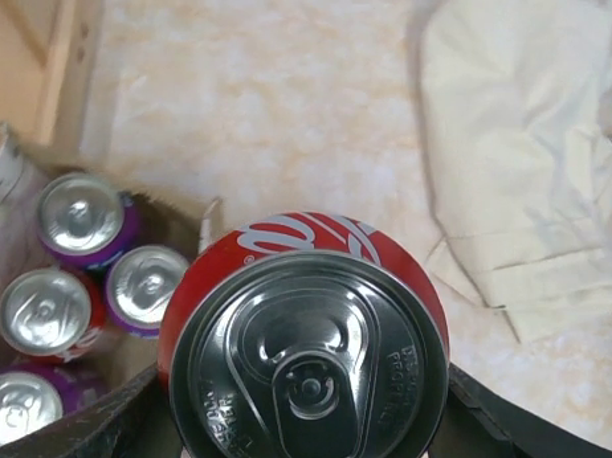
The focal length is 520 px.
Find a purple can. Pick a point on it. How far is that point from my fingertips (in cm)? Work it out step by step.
Where the fingertips would meet: pixel (310, 358), depth ~ 14.9 cm
Purple can: pixel (89, 224), depth ~ 33.5 cm
Ahead = object depth - fingertip depth = 33.5 - 14.9 = 18.6 cm
Right of the fingertips ~ -14.8 cm
Down from the fingertips ~ -6.1 cm
Distance = sqrt(ahead**2 + right**2 + down**2) = sqrt(18.6**2 + (-14.8)**2 + (-6.1)**2) = 24.5 cm
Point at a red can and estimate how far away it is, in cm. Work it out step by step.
Pixel: (53, 317)
Opposite edges: (39, 268), (69, 360)
Span in the image = sqrt((69 - 39)**2 + (360 - 268)**2) = 97 px
True span ~ 6.1 cm
Depth = focal length * true span / span in the image = 520 * 6.1 / 97 = 32.7 cm
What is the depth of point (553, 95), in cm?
47.6
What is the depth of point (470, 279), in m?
0.496
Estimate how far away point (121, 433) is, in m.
0.089
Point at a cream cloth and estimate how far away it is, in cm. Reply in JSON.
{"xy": [518, 64], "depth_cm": 48.4}
